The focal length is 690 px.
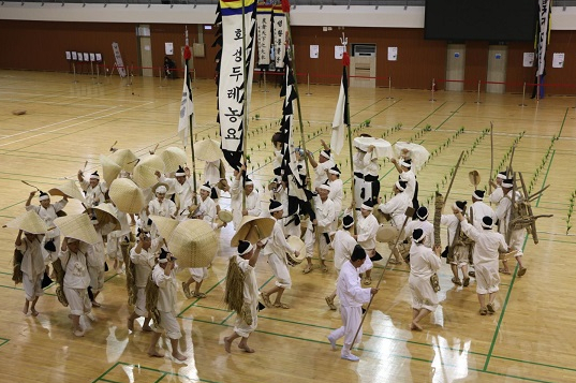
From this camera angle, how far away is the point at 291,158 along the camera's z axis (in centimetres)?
1175

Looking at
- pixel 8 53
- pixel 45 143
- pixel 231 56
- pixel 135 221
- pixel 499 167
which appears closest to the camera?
pixel 231 56

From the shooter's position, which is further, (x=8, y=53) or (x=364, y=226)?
(x=8, y=53)

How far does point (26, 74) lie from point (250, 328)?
108 feet

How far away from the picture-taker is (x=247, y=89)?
11006 mm

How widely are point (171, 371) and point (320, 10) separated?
24.8 metres

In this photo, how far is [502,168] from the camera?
17256 mm

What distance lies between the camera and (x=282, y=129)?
38.1 ft

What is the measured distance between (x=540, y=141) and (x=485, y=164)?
3.60 m

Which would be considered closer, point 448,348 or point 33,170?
point 448,348

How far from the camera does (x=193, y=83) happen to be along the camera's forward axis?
1319 inches

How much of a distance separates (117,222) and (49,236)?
104 centimetres

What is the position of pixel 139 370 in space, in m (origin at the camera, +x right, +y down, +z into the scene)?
(-1.86, 2.25, 8.68)

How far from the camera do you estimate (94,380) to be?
27.8 feet

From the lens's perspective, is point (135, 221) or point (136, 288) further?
point (135, 221)

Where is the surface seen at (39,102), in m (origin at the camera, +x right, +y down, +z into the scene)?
(-10.32, -3.69, 28.75)

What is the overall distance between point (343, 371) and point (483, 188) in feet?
28.0

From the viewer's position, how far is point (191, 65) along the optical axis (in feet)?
116

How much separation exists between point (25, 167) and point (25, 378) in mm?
10865

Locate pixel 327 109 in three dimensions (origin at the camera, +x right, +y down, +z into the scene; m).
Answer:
(1.52, -3.11, 26.34)

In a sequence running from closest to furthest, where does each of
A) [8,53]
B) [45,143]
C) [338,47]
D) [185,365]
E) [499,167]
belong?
[185,365] → [499,167] → [45,143] → [338,47] → [8,53]

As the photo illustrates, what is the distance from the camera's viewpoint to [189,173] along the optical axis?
12.8m

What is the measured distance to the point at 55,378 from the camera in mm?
8516
